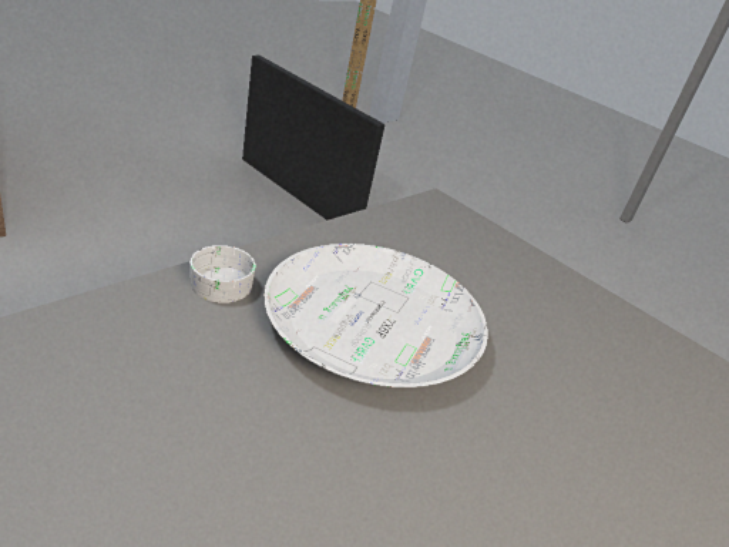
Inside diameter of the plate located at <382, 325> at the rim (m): 0.22
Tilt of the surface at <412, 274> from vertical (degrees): 58
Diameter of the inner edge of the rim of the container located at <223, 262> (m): 0.06
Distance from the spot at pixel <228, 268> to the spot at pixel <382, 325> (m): 0.18
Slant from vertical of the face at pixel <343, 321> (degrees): 90
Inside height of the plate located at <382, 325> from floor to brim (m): 0.02
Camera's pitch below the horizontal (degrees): 33
